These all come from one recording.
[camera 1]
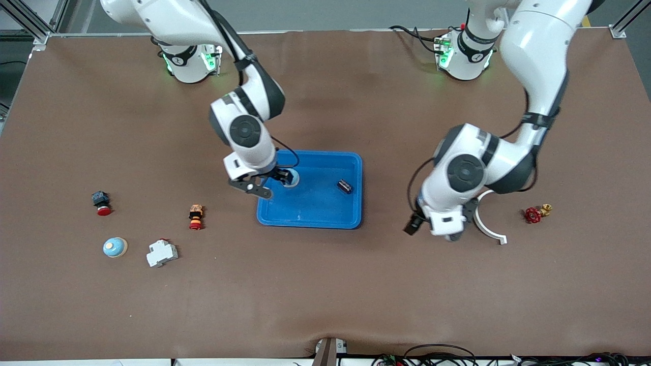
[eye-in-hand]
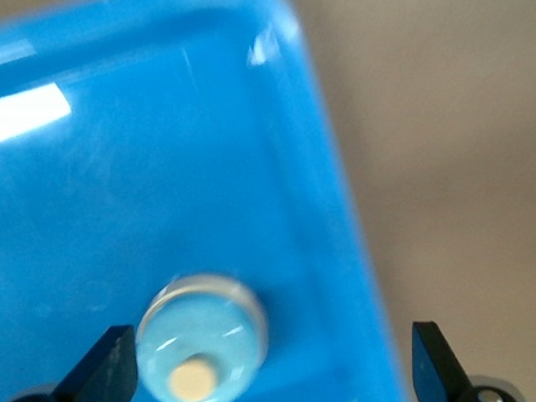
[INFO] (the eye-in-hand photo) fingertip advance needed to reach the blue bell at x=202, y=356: 2 inches.
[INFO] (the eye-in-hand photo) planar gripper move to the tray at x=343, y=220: Right 1 inch, then up 1 inch.
